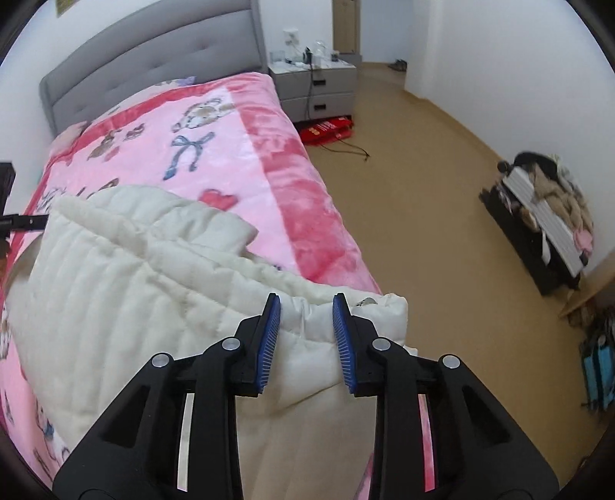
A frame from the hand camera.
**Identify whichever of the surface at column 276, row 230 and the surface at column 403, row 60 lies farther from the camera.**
The surface at column 403, row 60.

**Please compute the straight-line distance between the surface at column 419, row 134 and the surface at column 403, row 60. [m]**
2.20 m.

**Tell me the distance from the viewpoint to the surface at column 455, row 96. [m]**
1.34 m.

